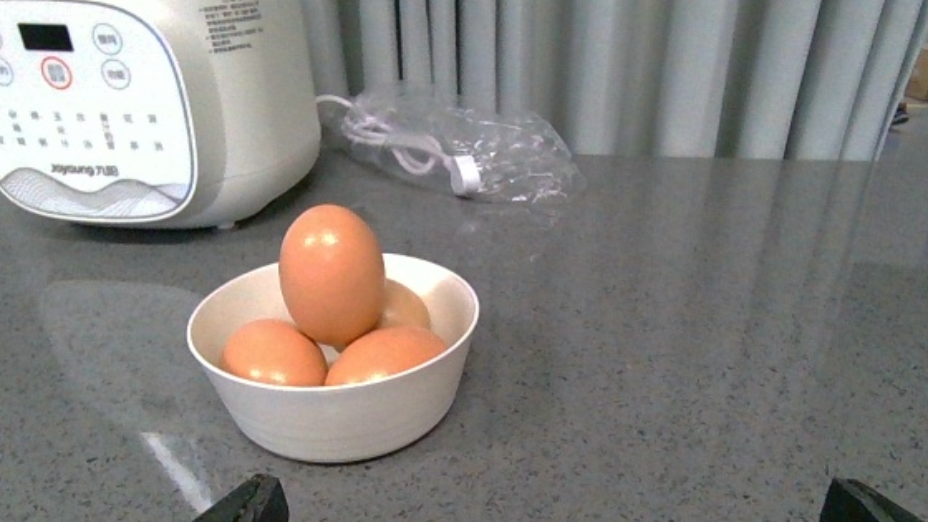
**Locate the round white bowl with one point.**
(338, 423)

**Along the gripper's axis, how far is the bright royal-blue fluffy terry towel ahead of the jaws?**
Not in the image.

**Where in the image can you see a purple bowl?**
Purple bowl not found.

